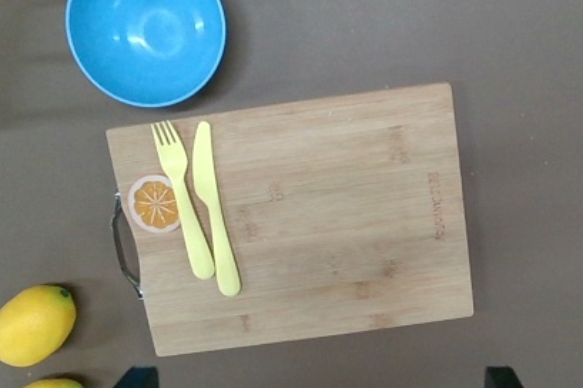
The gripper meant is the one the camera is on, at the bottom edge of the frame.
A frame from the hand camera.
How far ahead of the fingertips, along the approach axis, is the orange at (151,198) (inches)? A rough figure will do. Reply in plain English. Along where the gripper points, the separation between its tips and the orange at (151,198) is 14 inches.
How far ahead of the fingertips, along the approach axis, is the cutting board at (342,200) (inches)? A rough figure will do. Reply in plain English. Along where the gripper points, the separation between its tips and the cutting board at (342,200) is 15 inches.
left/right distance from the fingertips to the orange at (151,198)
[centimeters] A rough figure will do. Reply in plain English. The lateral offset of the orange at (151,198) from the gripper fingertips is 19 centimeters left.
